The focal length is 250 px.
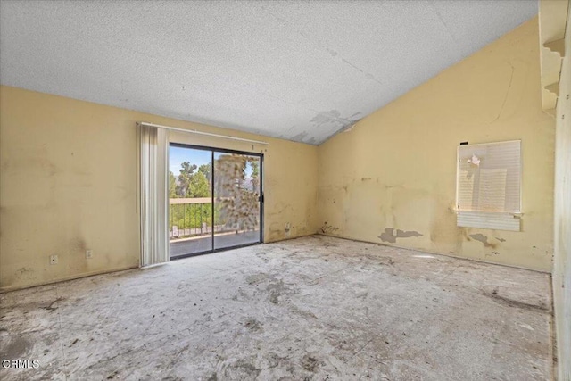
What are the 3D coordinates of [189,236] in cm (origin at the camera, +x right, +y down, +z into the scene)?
(-209, 101, 544)

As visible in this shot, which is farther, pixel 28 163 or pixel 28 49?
pixel 28 163

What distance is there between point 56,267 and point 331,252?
3.97m

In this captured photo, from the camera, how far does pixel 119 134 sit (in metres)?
3.50

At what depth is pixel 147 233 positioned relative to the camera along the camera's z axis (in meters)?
3.67

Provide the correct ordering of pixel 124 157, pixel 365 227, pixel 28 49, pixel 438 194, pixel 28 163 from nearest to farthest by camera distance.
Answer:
1. pixel 28 49
2. pixel 28 163
3. pixel 124 157
4. pixel 438 194
5. pixel 365 227

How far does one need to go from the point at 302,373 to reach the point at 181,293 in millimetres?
1731

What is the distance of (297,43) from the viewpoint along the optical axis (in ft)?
9.93

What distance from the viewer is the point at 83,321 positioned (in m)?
2.15

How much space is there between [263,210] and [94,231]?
2.91 meters

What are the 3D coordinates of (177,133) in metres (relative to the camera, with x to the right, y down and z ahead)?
(-1.74, -0.92, 4.05)

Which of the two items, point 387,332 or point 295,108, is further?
point 295,108

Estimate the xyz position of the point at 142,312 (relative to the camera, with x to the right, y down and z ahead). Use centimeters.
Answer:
(-133, 113, 231)

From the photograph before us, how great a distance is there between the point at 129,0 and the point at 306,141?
4329mm

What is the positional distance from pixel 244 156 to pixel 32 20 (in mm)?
3402

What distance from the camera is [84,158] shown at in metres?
3.23

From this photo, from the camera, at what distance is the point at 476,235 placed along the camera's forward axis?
13.2 ft

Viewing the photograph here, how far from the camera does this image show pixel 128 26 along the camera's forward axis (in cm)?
237

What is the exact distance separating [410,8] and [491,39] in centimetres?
197

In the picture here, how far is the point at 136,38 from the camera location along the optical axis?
2514 mm

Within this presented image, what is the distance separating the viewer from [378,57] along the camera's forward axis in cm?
360

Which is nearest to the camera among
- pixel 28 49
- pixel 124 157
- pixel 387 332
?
pixel 387 332

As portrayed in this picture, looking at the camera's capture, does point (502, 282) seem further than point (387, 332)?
Yes
